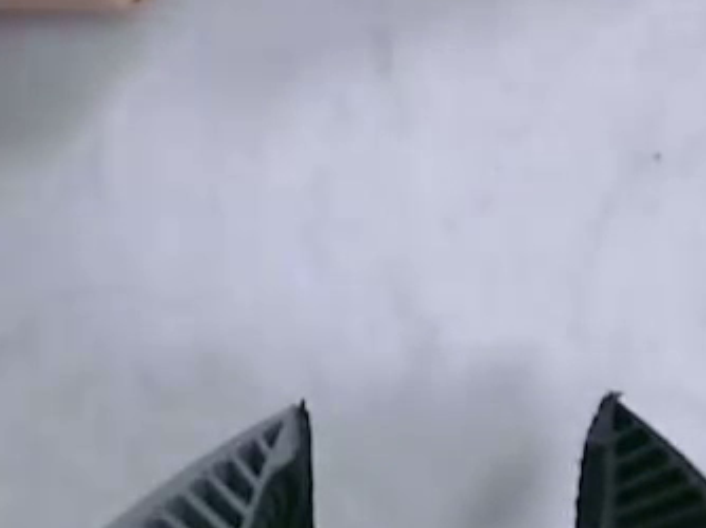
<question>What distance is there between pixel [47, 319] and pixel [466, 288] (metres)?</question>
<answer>0.082 meters.</answer>
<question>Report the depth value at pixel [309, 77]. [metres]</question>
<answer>0.185 meters.</answer>
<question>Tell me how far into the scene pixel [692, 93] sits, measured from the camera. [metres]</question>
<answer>0.172 meters.</answer>
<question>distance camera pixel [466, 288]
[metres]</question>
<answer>0.176 meters.</answer>
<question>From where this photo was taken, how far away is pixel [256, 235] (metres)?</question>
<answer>0.183 meters.</answer>
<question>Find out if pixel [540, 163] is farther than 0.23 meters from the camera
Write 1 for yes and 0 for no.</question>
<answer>0</answer>
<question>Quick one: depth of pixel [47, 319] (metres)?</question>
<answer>0.188 meters.</answer>
